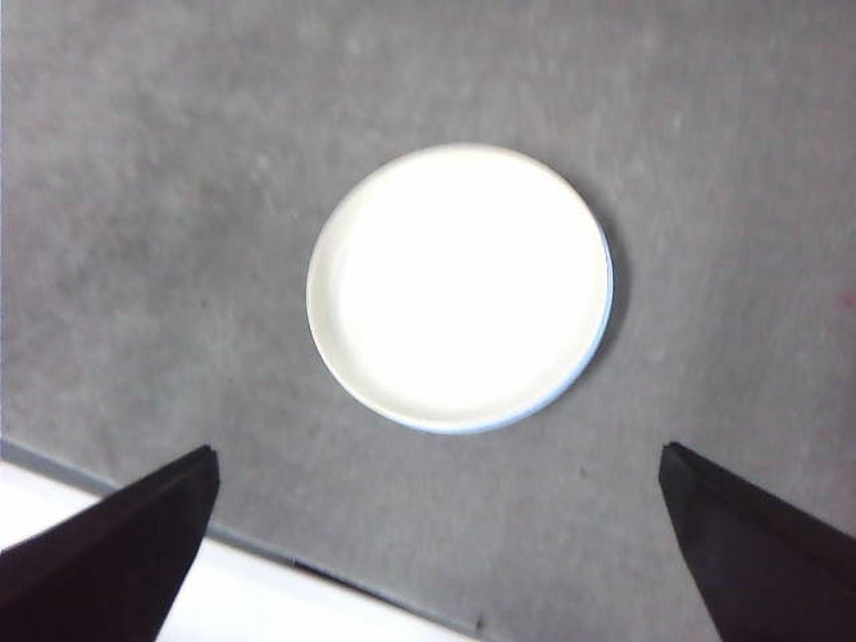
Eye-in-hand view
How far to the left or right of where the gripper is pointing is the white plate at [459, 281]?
0.014 m to the right, roughly.
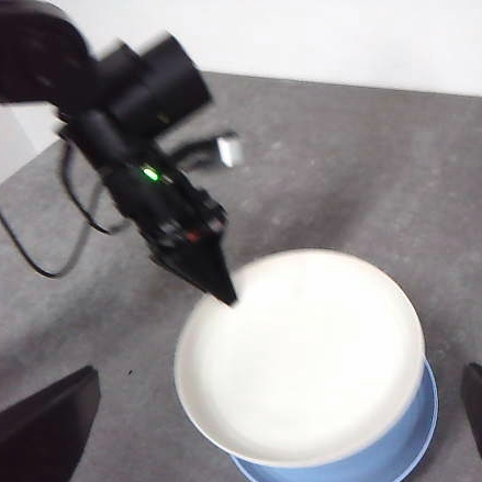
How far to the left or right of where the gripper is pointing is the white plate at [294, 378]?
0.011 m to the right, roughly.
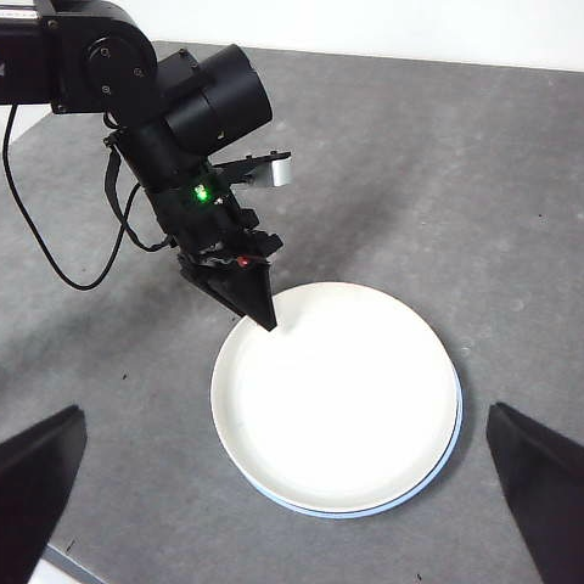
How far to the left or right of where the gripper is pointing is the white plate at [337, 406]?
0.044 m to the right, roughly.
